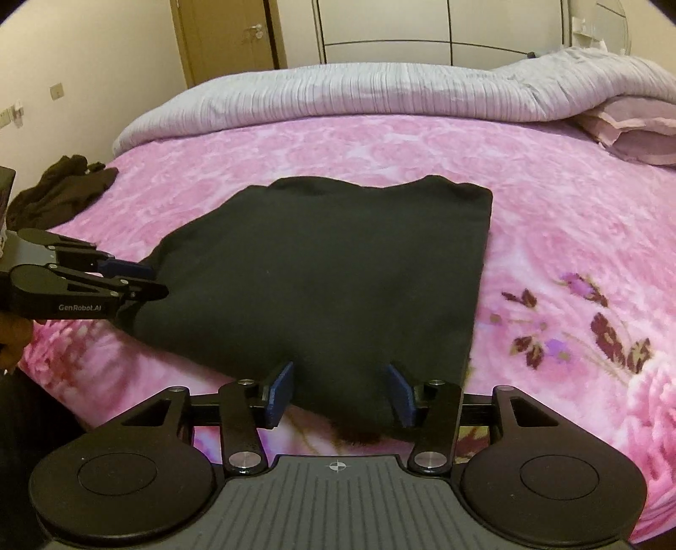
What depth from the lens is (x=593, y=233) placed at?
26.3 centimetres

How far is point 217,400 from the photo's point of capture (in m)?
0.088

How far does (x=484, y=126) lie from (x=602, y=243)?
1.449ft

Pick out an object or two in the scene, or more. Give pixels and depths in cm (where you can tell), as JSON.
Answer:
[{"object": "pillow", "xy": [634, 131]}, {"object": "pink rose-patterned blanket", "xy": [549, 203], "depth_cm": 31.3}, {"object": "grey ribbed quilt", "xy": [338, 93], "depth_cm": 63.3}, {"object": "black garment", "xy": [338, 271]}]

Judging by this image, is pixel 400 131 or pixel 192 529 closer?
pixel 192 529

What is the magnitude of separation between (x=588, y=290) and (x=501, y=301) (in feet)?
0.298

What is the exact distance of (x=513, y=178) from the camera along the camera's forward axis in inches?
14.54

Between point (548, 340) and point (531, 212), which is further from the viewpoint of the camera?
point (531, 212)

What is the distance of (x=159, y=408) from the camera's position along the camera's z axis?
0.244 feet

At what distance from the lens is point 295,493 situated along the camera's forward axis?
0.155ft

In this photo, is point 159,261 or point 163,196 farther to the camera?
point 163,196

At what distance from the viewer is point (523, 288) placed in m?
0.216

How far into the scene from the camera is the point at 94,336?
0.749 ft

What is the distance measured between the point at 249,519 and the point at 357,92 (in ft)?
2.541

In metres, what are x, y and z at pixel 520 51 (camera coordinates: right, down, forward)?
(1.096, -1.488, 1.253)

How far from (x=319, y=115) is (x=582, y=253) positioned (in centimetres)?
65.9

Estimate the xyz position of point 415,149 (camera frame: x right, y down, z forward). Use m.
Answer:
(0.121, -0.238, 0.468)

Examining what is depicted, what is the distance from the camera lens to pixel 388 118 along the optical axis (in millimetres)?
618
